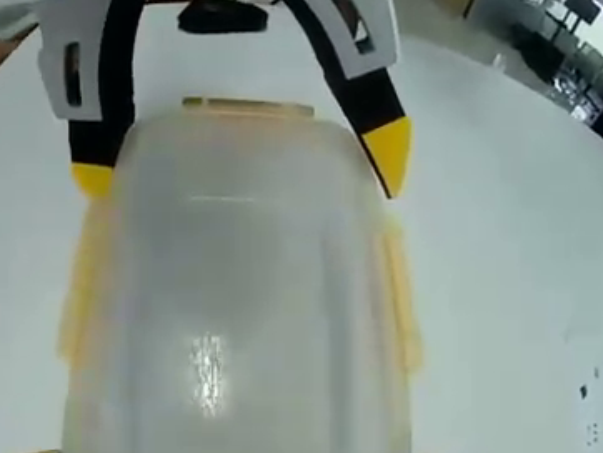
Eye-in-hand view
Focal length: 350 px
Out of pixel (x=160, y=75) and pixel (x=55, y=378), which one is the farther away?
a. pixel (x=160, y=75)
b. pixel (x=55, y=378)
a
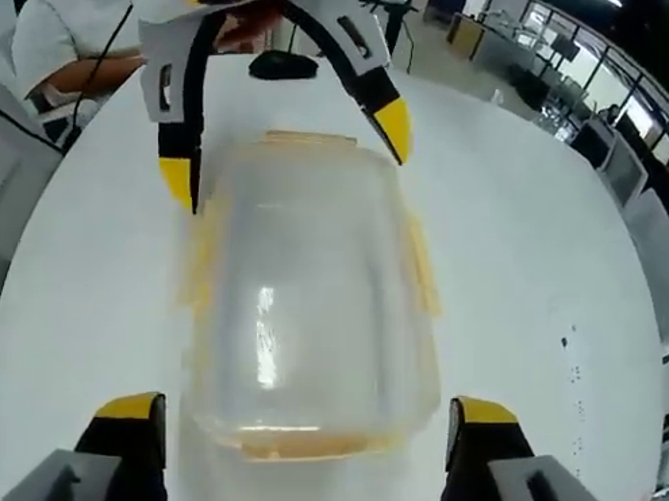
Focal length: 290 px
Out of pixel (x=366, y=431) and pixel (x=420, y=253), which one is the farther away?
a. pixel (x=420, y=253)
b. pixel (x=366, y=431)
a
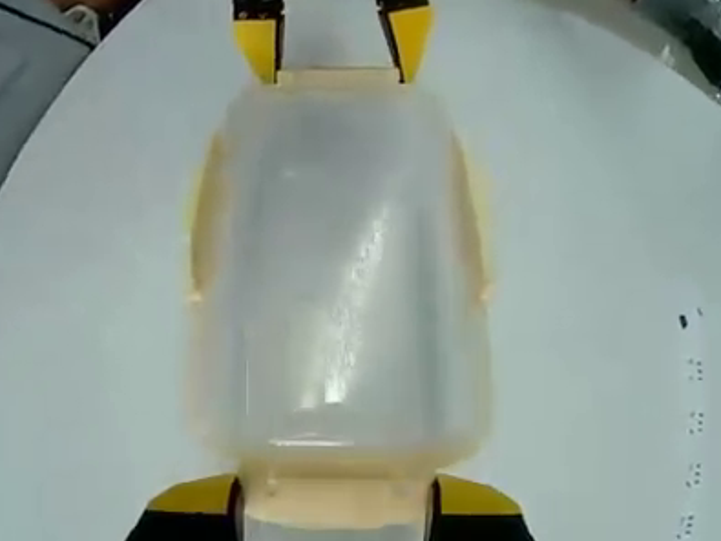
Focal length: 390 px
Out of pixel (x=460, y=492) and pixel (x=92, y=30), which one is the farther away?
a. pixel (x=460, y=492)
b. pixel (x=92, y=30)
b
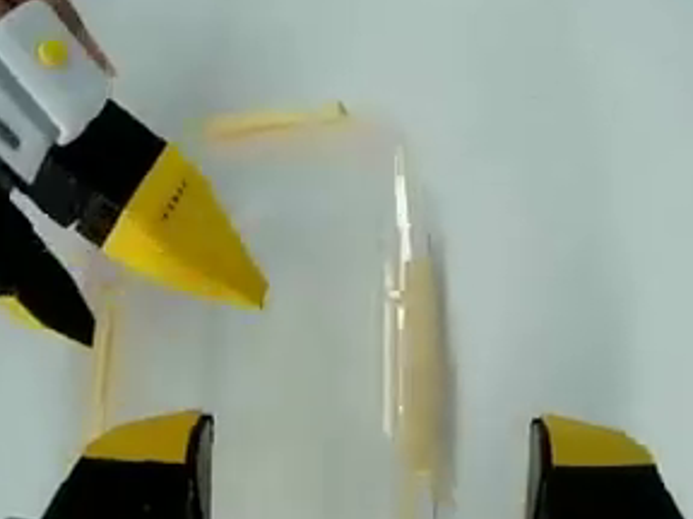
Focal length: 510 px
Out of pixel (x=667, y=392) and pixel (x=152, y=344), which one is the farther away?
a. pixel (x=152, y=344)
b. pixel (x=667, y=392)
a
